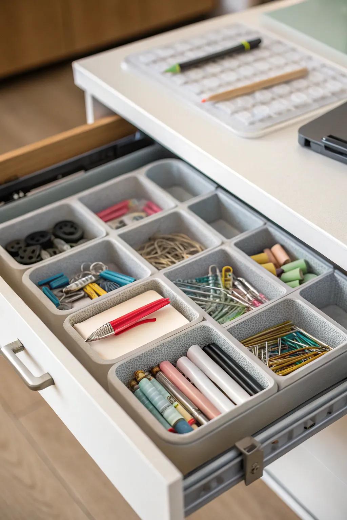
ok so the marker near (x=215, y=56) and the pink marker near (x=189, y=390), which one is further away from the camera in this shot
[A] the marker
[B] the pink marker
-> [A]
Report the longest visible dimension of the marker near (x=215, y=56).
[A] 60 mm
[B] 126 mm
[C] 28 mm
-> [B]
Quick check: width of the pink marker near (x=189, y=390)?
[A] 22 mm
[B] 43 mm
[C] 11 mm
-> [C]
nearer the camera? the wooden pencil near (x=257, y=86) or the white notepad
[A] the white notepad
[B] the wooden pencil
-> [A]
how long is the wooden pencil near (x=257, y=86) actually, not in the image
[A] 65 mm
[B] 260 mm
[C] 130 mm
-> [C]
